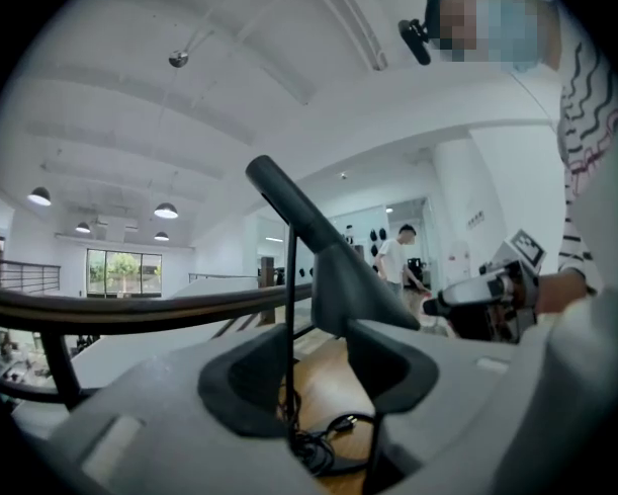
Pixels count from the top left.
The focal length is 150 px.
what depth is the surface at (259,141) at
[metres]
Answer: 2.74 m
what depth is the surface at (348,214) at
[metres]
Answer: 3.72 m
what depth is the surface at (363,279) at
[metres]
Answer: 0.17 m
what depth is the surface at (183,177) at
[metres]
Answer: 3.30 m
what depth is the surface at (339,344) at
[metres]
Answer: 0.66 m
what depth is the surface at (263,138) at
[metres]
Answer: 2.66 m
